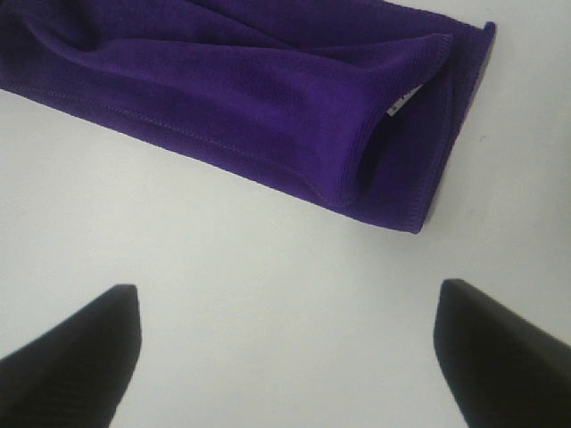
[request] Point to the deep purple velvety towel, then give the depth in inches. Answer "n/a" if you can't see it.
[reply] <224, 99>, 9 inches
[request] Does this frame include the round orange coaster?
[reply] No
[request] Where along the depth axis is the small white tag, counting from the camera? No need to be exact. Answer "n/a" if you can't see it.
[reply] 8 inches
